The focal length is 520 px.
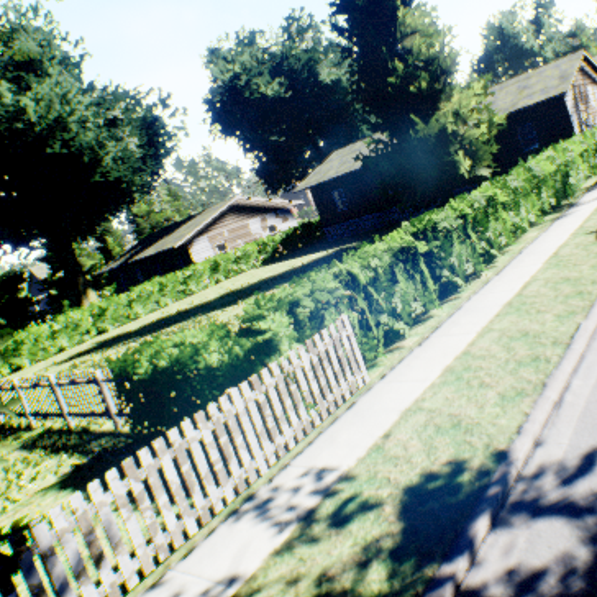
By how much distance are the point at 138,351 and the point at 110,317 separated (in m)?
23.8

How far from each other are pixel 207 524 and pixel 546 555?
14.1 ft

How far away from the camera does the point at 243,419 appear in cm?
769

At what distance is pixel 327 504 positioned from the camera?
6.33 meters

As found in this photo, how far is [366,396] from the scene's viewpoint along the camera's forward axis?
28.8 ft

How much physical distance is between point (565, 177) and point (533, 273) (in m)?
10.1

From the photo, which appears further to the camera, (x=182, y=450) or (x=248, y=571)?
(x=182, y=450)

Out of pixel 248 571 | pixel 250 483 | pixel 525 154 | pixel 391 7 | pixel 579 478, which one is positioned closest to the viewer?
pixel 579 478

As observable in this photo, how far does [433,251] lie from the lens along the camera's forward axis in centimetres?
1234

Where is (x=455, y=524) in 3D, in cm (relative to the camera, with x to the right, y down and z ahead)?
(148, 206, 508)

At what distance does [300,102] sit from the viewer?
2056 inches

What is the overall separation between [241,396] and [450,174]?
77.1 ft

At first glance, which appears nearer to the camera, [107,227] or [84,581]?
[84,581]

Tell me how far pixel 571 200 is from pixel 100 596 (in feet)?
63.8

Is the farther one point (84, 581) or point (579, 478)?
point (84, 581)

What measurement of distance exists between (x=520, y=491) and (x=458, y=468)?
749mm

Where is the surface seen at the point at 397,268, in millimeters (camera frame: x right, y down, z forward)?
(2111, -667, 10927)

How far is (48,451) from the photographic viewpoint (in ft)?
44.0

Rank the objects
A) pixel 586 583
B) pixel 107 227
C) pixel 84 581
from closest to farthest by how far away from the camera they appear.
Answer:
pixel 586 583 → pixel 84 581 → pixel 107 227

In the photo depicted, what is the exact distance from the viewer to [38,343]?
3116 cm

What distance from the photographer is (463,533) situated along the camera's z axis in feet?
16.1

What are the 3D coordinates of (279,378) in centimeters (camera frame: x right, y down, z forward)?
(-23, 112, 818)

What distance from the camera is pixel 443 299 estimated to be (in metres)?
12.8
